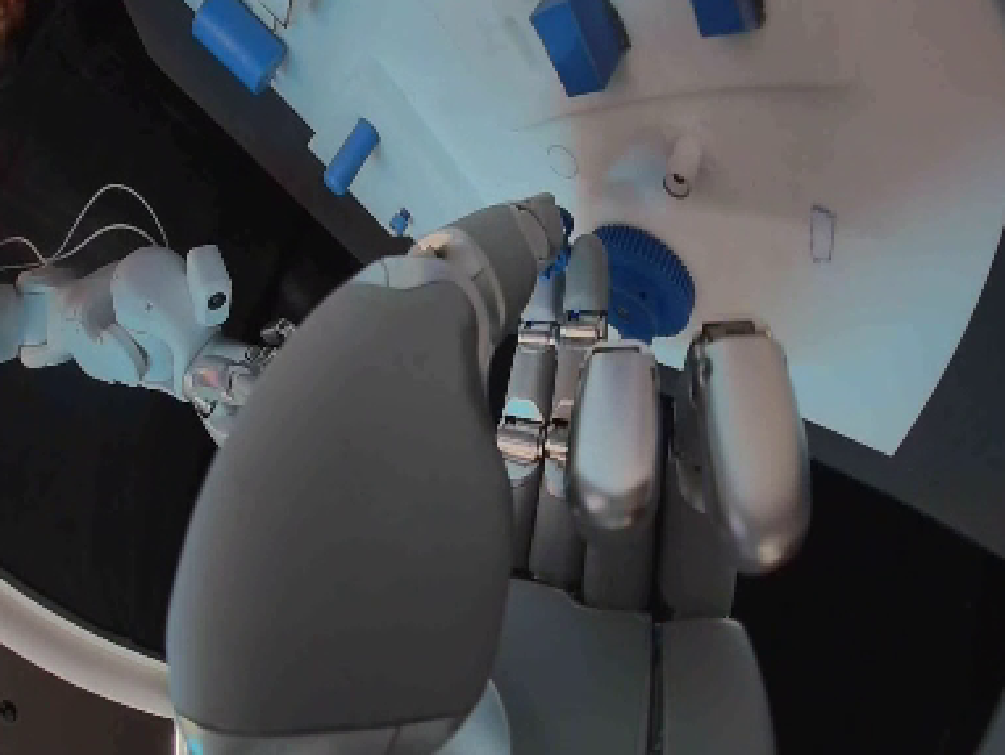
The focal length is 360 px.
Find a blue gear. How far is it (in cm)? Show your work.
Pixel: (651, 288)
Endpoints: (640, 230), (656, 334)
Size in pixels = √((656 - 640)² + (334 - 230)²) = 105 px
Physical size ≈ 4.3 cm
Distance from the camera = focal length · physical size / size in pixels = 360 · 4.3 / 105 = 14.7 cm
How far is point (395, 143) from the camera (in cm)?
18.7
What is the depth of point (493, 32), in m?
0.096
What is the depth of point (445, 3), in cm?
9.6
